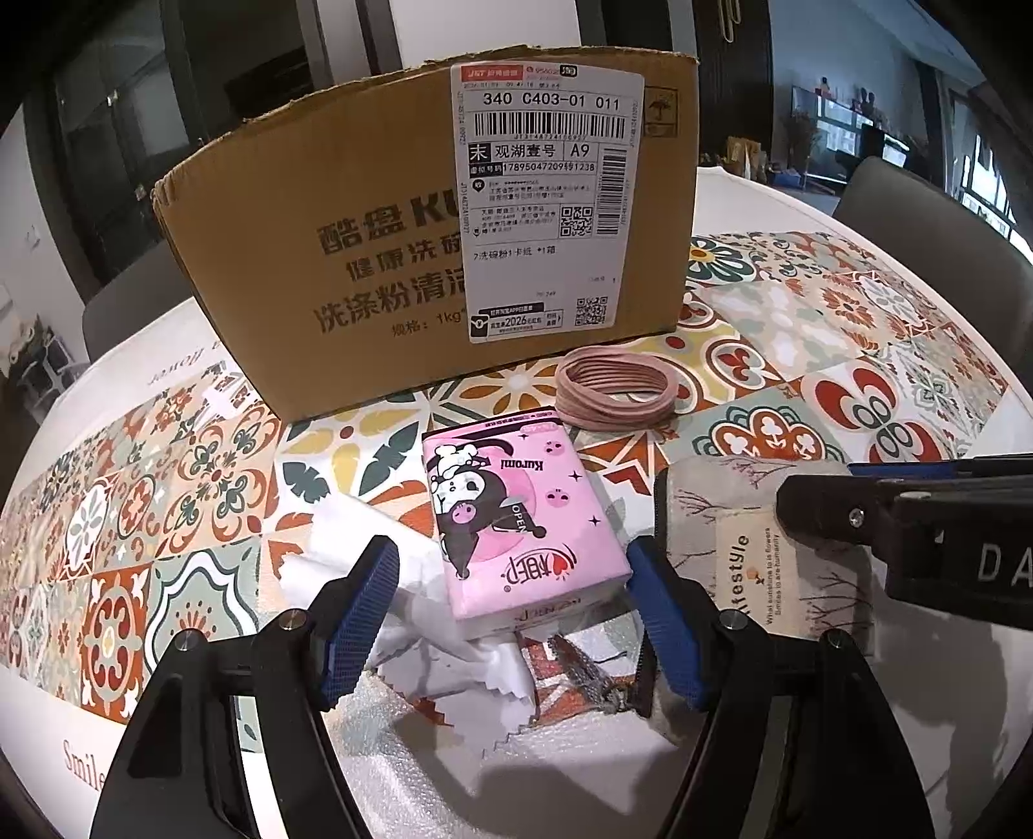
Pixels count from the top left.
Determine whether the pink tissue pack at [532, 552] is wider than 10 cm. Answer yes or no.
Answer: No
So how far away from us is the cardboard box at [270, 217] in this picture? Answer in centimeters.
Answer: 11.1
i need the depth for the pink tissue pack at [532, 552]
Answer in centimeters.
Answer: 10.5
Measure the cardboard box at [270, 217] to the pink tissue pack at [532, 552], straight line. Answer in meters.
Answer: 0.149
